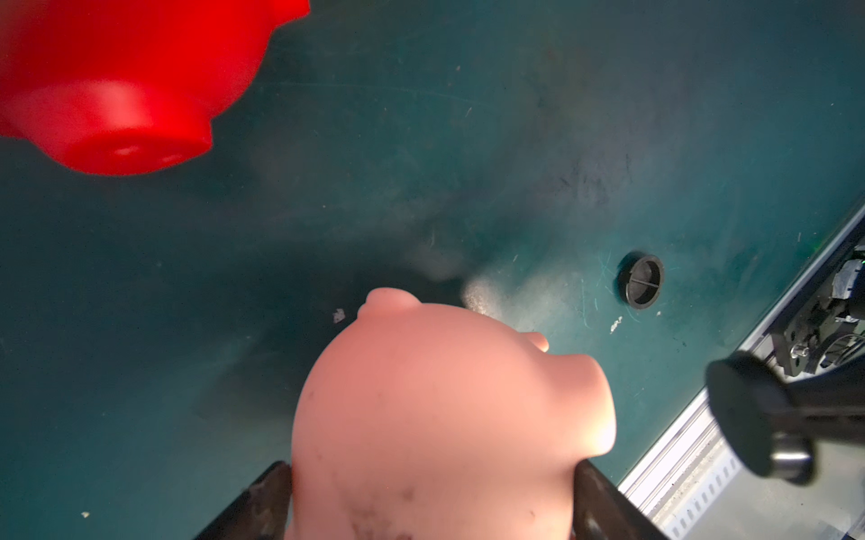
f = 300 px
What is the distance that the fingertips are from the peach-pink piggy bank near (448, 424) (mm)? That's about 21 mm.
